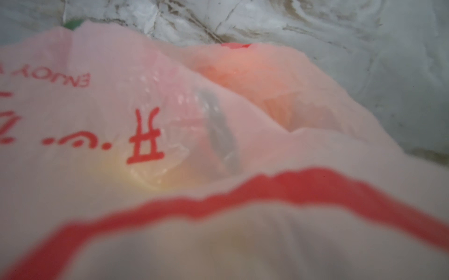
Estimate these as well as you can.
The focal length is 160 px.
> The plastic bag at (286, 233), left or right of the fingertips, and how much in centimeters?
right by 3.1 centimetres
